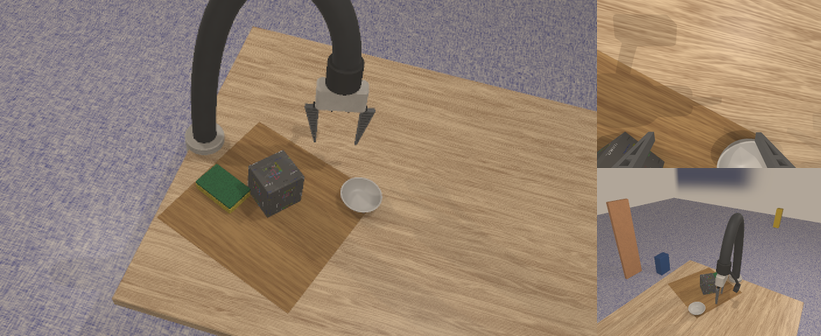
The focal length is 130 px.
So how far away from us is the spot at [818, 41] in this picture? -> about 6.2 inches
Give me the direct distance from the bowl at [741, 155] to the spot at [738, 152]. -> about 0.4 inches
Depth to the spot at [705, 134], please. -> about 7.8 inches
Depth check: which is nearer the camera, the spot at [599, 96] or the bowl at [741, 155]? -> the spot at [599, 96]
The spot at [709, 14] — depth? -> about 5.4 inches
